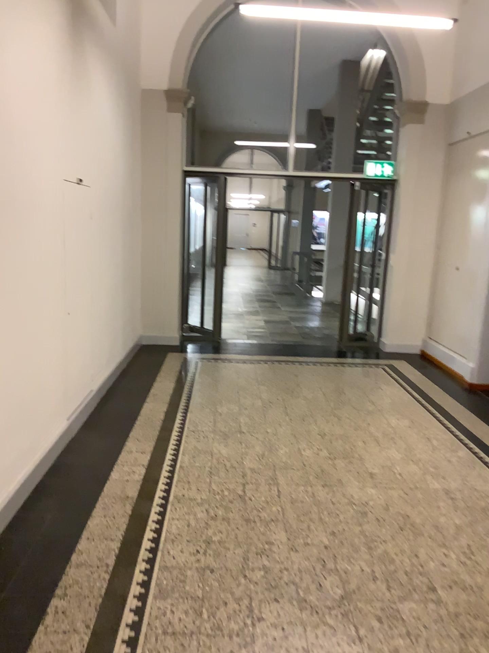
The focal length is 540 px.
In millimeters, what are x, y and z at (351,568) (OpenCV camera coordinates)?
(491, 1133, 2463)

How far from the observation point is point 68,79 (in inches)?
131

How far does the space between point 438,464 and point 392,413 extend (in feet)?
3.19

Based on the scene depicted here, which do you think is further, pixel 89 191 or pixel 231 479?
pixel 89 191

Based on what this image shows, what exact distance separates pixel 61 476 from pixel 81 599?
3.54ft

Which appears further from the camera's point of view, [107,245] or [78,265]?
[107,245]

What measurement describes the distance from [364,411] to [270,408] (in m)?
0.80

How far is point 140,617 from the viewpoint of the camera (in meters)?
2.10

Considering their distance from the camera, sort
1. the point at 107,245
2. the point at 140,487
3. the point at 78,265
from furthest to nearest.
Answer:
the point at 107,245
the point at 78,265
the point at 140,487

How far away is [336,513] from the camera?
9.66 feet

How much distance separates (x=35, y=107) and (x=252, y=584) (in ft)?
8.26

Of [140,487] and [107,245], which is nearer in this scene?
[140,487]

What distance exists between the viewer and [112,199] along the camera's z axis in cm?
478

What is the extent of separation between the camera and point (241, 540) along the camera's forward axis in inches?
104

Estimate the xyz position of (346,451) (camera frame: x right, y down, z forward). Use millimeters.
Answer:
(712, 914, 3748)

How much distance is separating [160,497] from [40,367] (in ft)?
3.25

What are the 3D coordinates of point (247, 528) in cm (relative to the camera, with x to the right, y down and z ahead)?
(2, 106, 275)

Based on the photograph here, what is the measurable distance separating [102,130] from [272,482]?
2.96m

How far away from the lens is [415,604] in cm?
223

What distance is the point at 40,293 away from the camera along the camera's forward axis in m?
3.00

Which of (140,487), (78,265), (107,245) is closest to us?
(140,487)

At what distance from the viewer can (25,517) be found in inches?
107

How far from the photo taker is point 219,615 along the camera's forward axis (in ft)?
7.00
